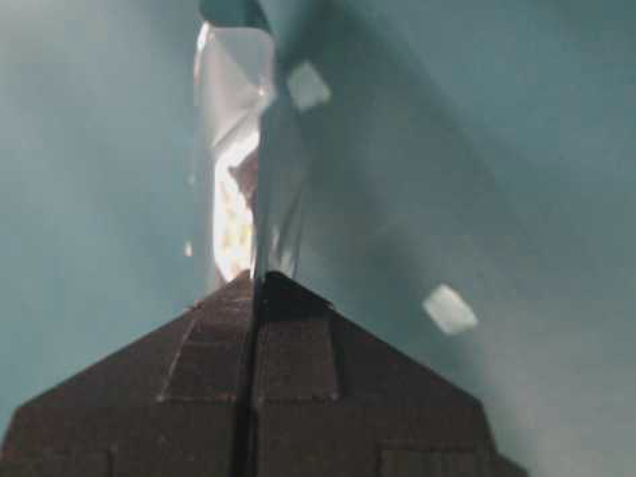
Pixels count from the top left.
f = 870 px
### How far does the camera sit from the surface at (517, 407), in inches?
~11.6 in

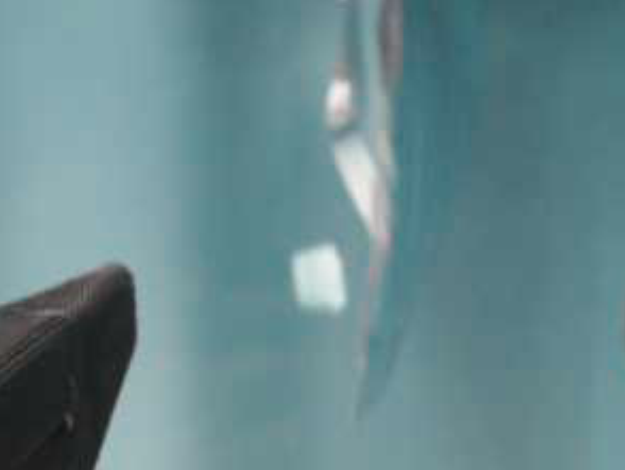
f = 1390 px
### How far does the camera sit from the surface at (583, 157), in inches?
~14.0 in

